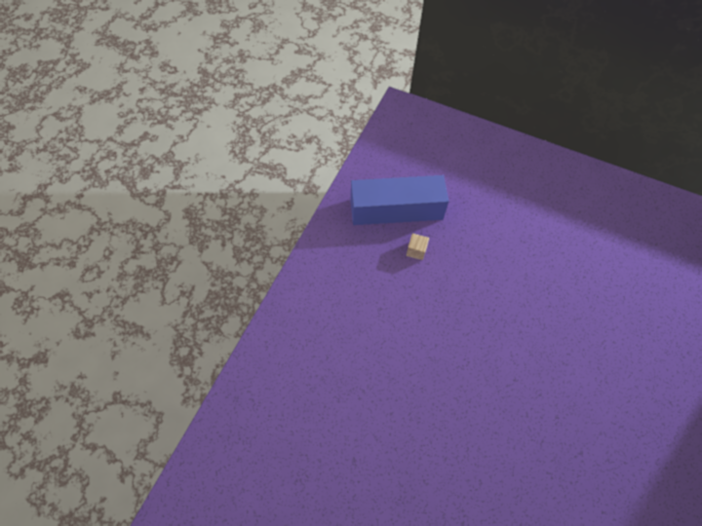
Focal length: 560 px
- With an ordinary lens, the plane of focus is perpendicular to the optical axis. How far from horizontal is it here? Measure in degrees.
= 28
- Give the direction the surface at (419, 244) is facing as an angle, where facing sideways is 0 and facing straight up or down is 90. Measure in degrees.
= 89
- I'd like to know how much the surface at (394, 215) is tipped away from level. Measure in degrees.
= 90
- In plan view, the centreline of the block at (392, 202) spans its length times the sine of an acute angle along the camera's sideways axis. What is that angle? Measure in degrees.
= 83
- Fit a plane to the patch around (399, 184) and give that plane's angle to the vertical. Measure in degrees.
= 90
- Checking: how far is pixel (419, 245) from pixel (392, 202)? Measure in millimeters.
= 83
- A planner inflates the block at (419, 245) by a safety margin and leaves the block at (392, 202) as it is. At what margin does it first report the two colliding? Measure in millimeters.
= 38
